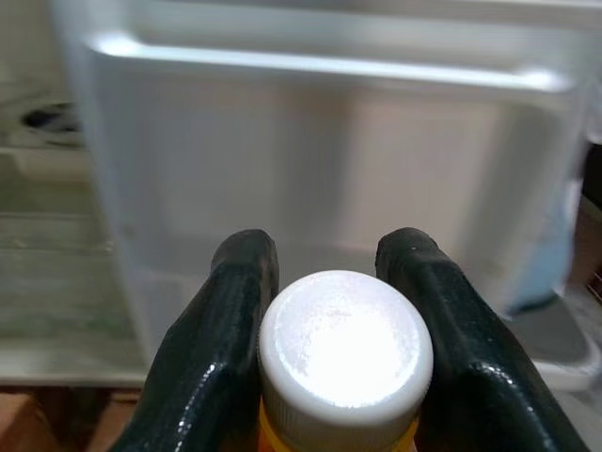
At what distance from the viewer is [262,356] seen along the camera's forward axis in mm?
62

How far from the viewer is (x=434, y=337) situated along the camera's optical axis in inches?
2.50

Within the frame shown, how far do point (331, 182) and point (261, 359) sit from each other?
0.821ft

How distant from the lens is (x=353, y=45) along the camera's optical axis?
230mm

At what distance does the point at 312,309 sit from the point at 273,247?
0.098 ft

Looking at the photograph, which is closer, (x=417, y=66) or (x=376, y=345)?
(x=376, y=345)

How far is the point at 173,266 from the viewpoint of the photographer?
1.234 feet

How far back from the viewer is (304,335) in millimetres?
63

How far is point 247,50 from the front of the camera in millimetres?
236

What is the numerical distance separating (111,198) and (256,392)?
1.003 ft

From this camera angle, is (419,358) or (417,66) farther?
(417,66)

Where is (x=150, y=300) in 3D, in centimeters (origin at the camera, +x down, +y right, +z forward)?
(8.4, -15.8, 40.0)

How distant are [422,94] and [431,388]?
0.224 meters

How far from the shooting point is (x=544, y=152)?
274 mm

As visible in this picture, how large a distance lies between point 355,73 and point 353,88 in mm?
10

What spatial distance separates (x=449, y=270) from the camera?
0.072 meters

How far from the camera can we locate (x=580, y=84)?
0.784ft

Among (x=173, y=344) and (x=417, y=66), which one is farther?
(x=417, y=66)

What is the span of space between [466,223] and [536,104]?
10.9 centimetres

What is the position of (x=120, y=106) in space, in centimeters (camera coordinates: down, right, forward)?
(-8.2, -12.8, 27.2)

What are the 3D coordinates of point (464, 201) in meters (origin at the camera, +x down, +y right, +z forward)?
(-0.016, 0.134, 0.310)
